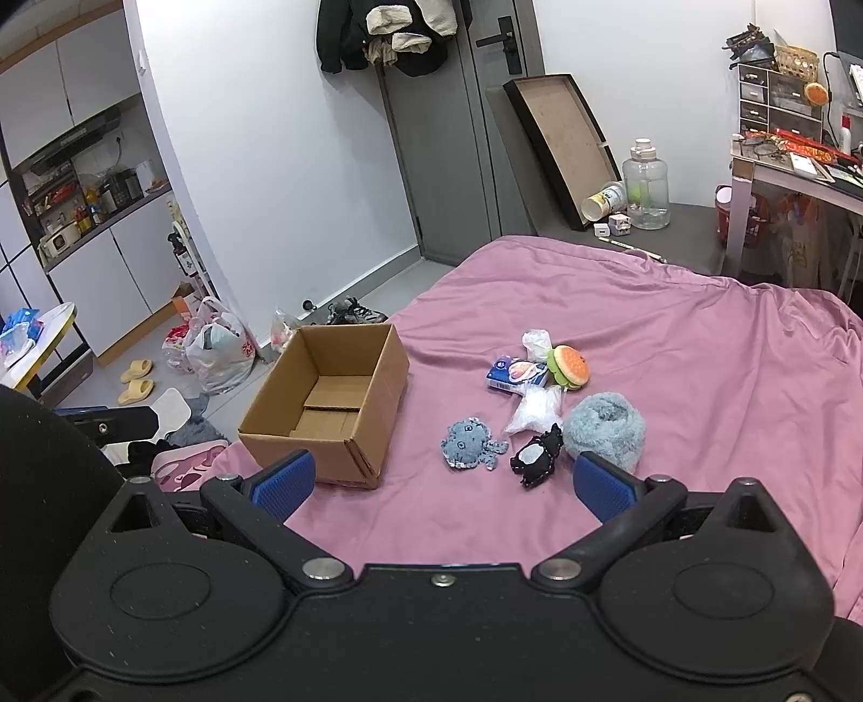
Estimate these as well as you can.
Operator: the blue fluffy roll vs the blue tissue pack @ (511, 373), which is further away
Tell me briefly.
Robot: It's the blue tissue pack.
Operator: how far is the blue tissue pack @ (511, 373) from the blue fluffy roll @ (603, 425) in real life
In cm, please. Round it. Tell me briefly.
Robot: Roughly 17 cm in a straight line.
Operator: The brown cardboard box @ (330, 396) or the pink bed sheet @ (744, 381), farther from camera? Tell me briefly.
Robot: The brown cardboard box.
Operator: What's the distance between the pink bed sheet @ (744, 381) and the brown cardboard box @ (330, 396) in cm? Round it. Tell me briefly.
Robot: Estimated: 58 cm.
